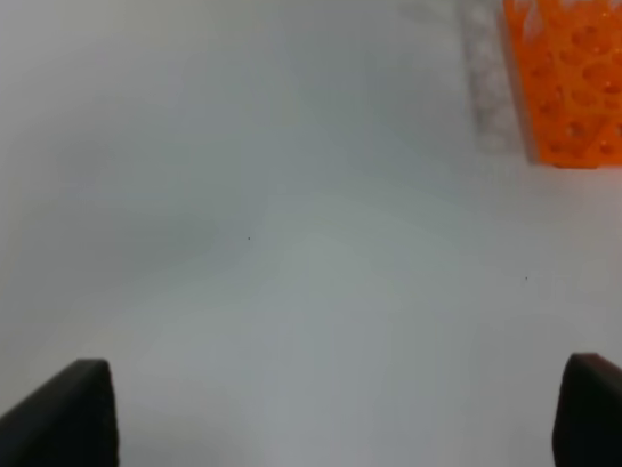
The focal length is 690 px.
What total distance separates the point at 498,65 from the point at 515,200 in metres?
0.13

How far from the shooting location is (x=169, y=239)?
399 mm

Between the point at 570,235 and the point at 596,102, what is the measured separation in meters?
0.08

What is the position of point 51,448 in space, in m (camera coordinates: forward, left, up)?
(0.098, 0.036, -0.030)

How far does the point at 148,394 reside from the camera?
344 millimetres

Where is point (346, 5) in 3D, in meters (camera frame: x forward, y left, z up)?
(0.540, -0.027, 0.177)

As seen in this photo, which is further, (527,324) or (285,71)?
(285,71)

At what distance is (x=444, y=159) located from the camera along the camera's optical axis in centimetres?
45.6

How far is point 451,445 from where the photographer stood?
13.55 inches

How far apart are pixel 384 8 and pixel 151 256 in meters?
0.28

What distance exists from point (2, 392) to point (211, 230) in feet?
0.45

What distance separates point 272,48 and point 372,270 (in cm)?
19.6

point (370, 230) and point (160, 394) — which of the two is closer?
point (160, 394)

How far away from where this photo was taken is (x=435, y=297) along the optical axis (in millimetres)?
393

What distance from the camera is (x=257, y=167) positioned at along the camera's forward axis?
0.44m

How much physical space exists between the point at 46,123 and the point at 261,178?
0.14 metres

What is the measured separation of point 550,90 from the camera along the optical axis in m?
0.47

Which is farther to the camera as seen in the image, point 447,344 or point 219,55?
point 219,55

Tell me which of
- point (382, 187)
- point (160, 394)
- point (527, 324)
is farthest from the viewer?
point (382, 187)

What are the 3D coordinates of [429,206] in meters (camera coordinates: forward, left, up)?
(0.432, -0.074, 0.017)

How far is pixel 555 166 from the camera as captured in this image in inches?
18.21

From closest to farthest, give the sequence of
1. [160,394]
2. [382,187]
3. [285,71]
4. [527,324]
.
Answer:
[160,394], [527,324], [382,187], [285,71]

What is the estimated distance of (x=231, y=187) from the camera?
0.42 metres
